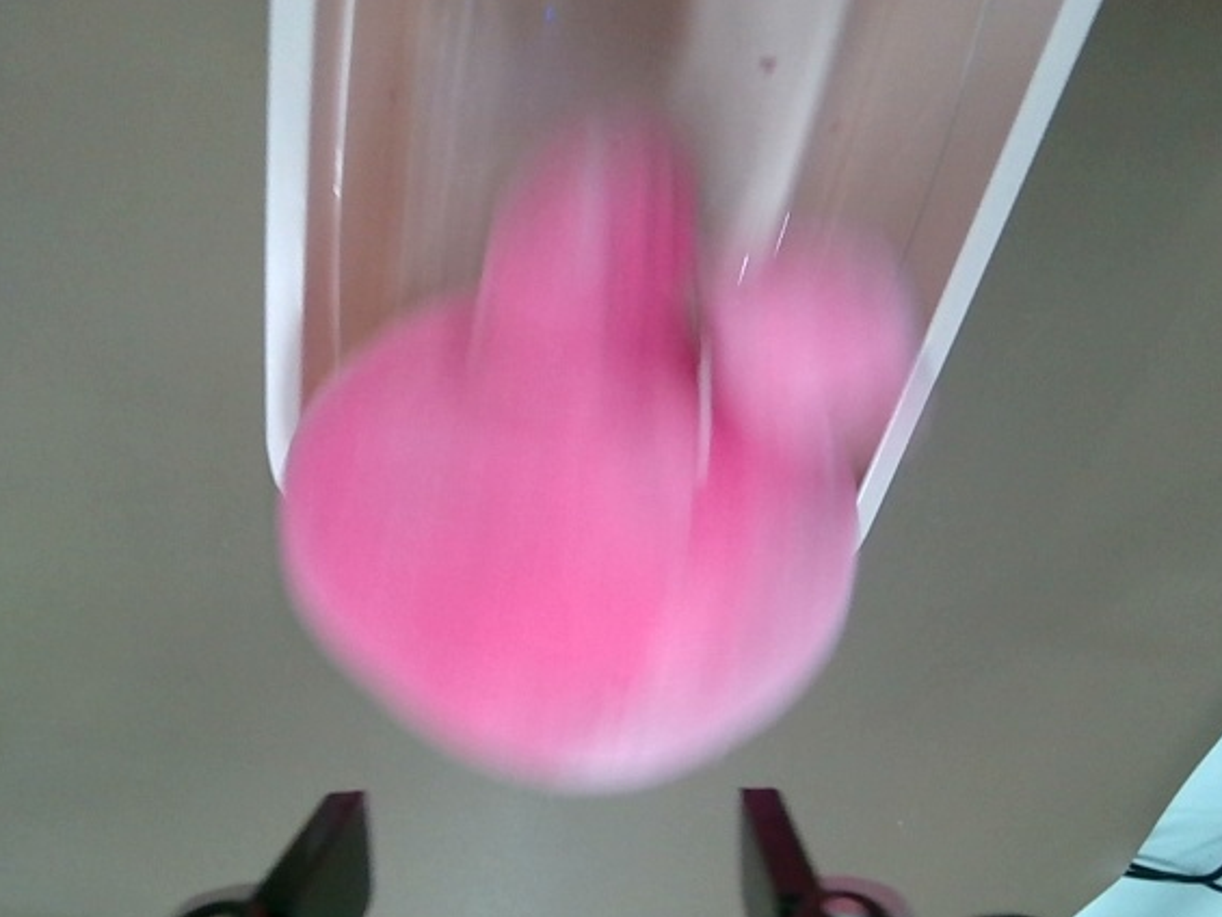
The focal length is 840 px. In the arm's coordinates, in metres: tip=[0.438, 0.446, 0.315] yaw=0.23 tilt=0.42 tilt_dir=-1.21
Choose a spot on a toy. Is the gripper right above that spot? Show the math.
Toy: pixel (572, 550)
Spot straight below the gripper: (548, 573)
Gap right in the picture ≈ 0.007 m
Gap up in the picture ≈ 0.004 m
Picture right, in the arm's axes = (cos(yaw), sin(yaw)) = (cos(0.23), sin(0.23)) = (0.974, 0.228)
Picture up, in the arm's axes = (-sin(yaw), cos(yaw)) = (-0.228, 0.974)
Move = gap right * picture right + gap up * picture up = 0.007 * (0.974, 0.228) + 0.004 * (-0.228, 0.974) = (0.006, 0.005) m
Target = tip + move = (0.438, 0.446) + (0.006, 0.005) = (0.444, 0.451) m
Distance to move = sqrt(0.006^2 + 0.005^2) = 0.008 m
Lined up (within 0.02 m)? 0.008 < 0.02, so yes
